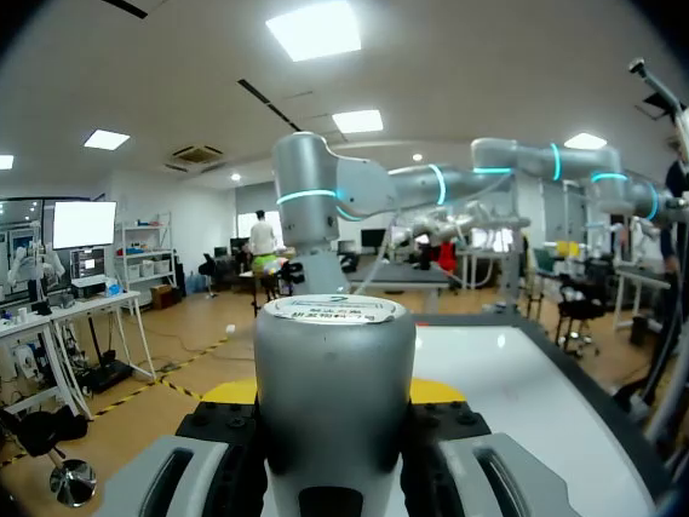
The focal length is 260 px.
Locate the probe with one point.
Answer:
(333,356)

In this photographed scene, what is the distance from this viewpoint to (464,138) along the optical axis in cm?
344.6

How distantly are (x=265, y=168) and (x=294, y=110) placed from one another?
213.3cm

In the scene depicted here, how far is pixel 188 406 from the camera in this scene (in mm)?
1265

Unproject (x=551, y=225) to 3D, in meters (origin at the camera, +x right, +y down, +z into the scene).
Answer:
(4.304, -0.732, 4.024)

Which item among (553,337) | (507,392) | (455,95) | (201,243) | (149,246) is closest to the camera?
(507,392)

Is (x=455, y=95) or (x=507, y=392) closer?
(x=507, y=392)

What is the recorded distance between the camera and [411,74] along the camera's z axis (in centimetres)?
197.9

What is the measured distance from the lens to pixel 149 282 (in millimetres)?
3681

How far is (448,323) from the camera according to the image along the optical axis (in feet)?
2.50

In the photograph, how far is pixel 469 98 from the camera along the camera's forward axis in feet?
7.47

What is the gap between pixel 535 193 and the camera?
4086 millimetres

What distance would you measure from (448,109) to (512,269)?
6.837 ft

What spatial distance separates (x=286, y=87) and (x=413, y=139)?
2.28m

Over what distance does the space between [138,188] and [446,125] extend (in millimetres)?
5242

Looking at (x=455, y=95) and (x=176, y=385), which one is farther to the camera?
(x=455, y=95)

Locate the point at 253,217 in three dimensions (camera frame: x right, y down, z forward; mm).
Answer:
(-1997, -922, 5378)

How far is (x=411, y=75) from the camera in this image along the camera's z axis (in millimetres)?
1997
